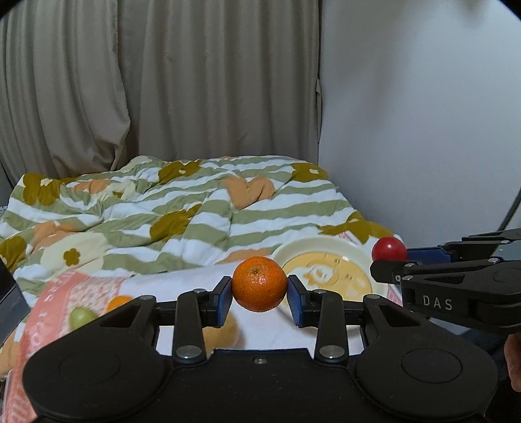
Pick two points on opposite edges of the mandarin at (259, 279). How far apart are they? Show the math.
Physical size ≈ 3.4 cm
Opposite edges: (259, 256), (259, 312)
Apparent size = 312 - 256 = 56 px
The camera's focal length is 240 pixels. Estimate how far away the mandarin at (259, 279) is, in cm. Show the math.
Distance = focal length × physical size / apparent size = 240 × 3.4 / 56 = 14.6 cm
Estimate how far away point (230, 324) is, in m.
0.272
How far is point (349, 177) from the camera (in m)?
1.176
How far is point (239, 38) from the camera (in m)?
1.027
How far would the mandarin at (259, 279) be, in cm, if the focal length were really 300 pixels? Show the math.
Distance = focal length × physical size / apparent size = 300 × 3.4 / 56 = 18.2 cm
